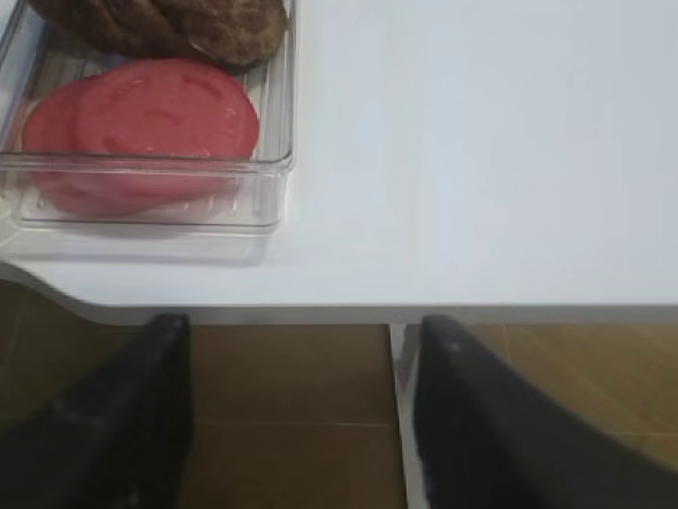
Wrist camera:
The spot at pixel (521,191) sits 13.8 in from the camera.
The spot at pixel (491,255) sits 12.9 in from the camera.
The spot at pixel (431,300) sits 12.3 in from the camera.
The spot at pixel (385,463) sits 42.9 in from the camera.
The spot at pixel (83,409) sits 3.3 in from the camera.
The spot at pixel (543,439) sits 3.1 in from the camera.
